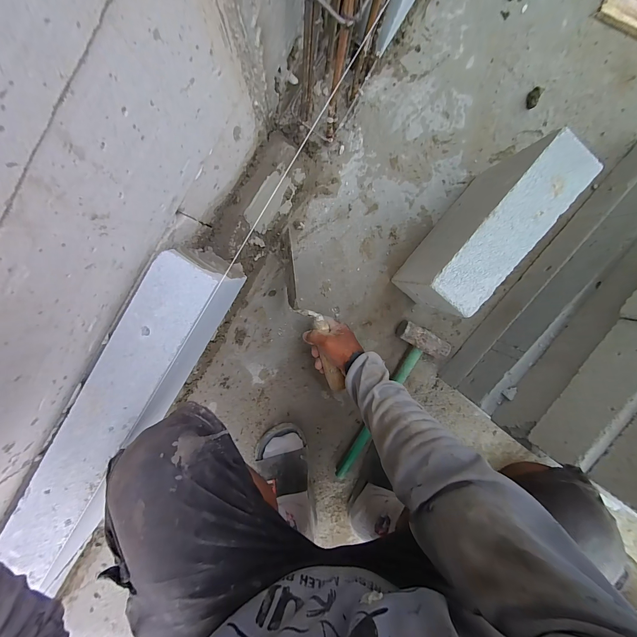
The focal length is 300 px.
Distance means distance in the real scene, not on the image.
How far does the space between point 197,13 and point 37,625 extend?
0.48m

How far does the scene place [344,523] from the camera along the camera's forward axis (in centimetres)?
67.7

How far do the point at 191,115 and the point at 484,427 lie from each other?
74.9 cm

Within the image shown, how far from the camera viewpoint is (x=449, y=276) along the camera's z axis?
1.299 ft

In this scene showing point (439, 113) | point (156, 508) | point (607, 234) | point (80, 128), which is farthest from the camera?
point (439, 113)

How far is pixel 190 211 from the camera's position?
0.42 meters

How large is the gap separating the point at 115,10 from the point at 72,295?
0.747 feet

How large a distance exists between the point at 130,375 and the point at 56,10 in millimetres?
333

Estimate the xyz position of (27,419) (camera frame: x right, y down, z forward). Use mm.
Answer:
(-332, 115, 341)

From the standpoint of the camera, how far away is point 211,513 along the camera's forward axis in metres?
0.32

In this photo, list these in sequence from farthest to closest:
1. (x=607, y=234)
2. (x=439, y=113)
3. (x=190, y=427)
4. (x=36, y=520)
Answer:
1. (x=439, y=113)
2. (x=607, y=234)
3. (x=36, y=520)
4. (x=190, y=427)

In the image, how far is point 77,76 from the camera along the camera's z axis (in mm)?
176

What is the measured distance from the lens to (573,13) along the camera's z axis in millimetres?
551

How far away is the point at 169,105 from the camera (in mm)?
259

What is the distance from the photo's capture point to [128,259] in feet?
1.12

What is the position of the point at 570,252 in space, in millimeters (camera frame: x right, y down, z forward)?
(456, -119, 543)

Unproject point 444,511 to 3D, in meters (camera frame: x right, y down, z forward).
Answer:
(0.121, 0.185, 0.289)

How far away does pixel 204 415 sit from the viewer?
15.19 inches

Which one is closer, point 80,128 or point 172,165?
point 80,128

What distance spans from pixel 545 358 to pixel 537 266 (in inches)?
8.71

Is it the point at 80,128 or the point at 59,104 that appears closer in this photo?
the point at 59,104

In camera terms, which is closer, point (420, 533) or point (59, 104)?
point (59, 104)

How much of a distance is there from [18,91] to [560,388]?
1.917 ft
